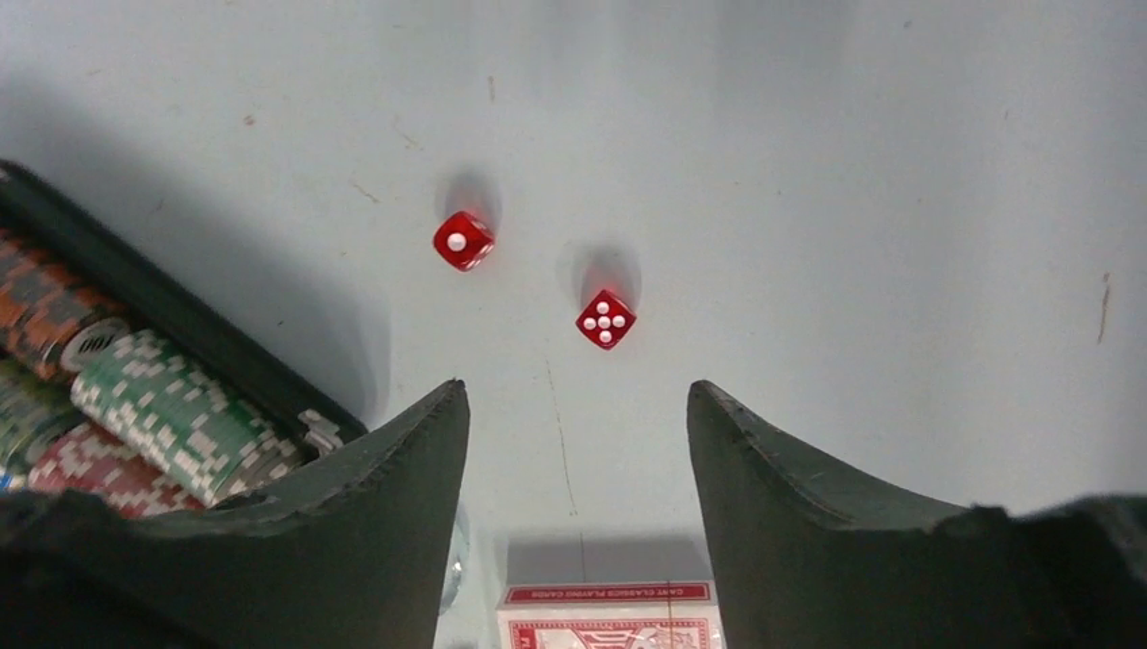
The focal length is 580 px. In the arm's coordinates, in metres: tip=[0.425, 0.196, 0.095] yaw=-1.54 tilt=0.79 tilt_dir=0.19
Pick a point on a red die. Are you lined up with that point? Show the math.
Red die: at (607, 318)
Going straight down, the gripper lands at: (607, 352)
Gap right in the image ~ 0.000 m
Gap up in the image ~ 0.013 m
Image right, in the arm's axes = (cos(yaw), sin(yaw)) = (cos(-1.54), sin(-1.54)) = (0.031, -1.000)
Image up, in the arm's axes = (-sin(yaw), cos(yaw)) = (1.000, 0.031)
Move = gap right * image right + gap up * image up = 0.000 * (0.031, -1.000) + 0.013 * (1.000, 0.031) = (0.013, 0.000) m
New position = tip + move = (0.425, 0.196) + (0.013, 0.000) = (0.438, 0.196) m
Distance to move = sqrt(0.013**2 + 0.000**2) = 0.013 m
Lined up (within 0.02 m)? 0.013 < 0.02, so yes
